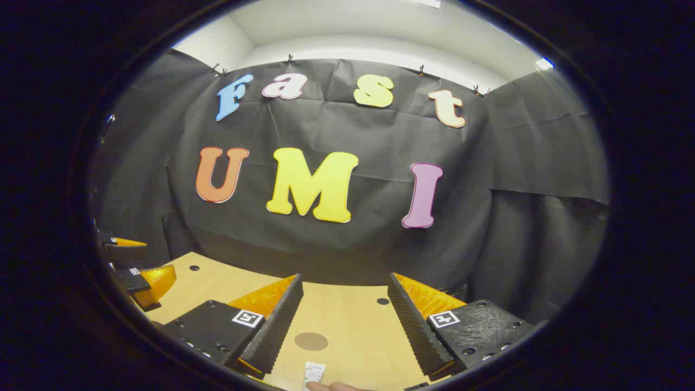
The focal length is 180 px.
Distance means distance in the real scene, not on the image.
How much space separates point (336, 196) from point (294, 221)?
0.22 m

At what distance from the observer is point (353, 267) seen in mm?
750

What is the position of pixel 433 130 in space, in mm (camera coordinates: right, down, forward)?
(415, -392, 722)

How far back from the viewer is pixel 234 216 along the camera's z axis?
707mm

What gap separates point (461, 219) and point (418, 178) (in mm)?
326

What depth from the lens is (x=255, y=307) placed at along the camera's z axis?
0.08m

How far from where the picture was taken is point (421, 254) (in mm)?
746

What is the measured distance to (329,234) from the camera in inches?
29.12

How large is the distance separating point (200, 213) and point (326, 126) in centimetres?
84.6

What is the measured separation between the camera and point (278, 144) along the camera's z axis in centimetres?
73.4

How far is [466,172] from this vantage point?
0.72 meters

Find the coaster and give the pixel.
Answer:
(311, 341)

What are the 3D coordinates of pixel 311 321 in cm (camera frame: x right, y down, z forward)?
(-12.2, 45.3, 43.7)

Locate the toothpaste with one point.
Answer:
[314, 373]

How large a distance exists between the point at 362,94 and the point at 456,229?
896mm

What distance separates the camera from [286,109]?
71.9 centimetres
